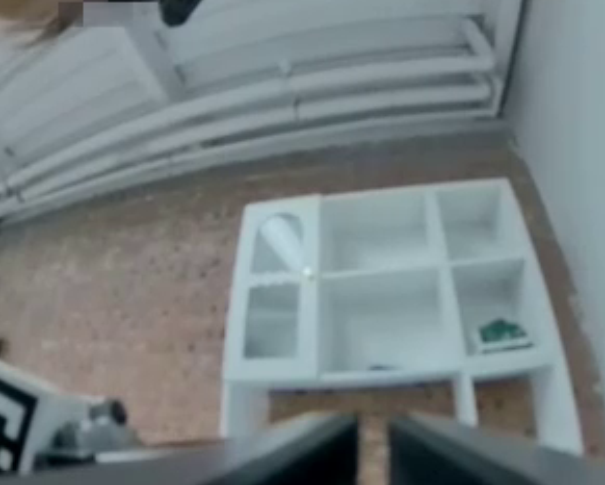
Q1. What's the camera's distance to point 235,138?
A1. Point 235,138 has a depth from the camera of 180 cm.

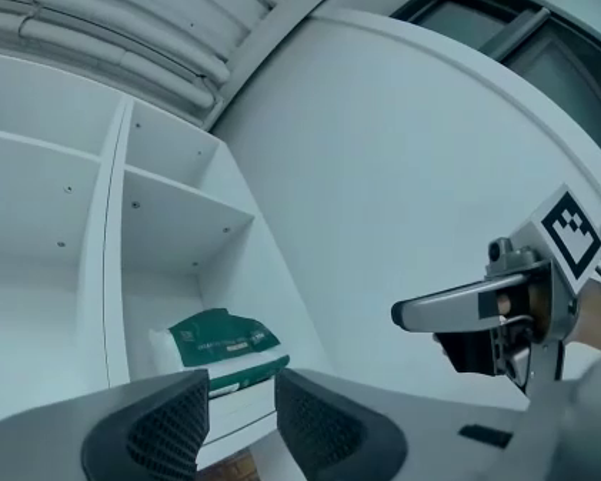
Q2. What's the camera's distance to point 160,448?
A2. Point 160,448 has a depth from the camera of 5 cm.

